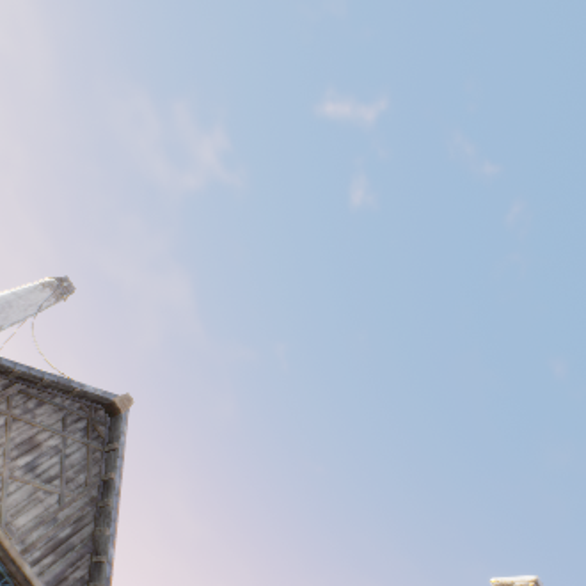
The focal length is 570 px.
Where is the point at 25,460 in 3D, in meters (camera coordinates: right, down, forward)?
(-4.75, 3.14, 10.15)

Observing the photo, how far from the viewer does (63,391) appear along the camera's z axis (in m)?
10.8

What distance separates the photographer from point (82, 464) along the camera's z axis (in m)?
10.7

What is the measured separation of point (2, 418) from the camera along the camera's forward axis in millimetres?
10210

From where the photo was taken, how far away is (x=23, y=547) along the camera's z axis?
9583mm

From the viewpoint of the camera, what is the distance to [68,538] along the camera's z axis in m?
10.1

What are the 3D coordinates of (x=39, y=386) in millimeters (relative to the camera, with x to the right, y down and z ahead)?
(-4626, 1871, 10659)

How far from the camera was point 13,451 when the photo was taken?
1010 cm

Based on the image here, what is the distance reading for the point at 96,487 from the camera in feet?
35.1

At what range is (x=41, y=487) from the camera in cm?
1011

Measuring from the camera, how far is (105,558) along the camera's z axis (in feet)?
31.9

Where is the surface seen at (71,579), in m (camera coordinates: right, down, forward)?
(-3.96, 5.27, 9.83)
